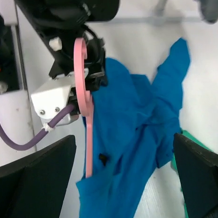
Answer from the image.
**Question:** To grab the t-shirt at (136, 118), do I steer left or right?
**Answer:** right

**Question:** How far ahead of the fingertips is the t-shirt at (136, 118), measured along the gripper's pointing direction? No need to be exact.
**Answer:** 17 cm

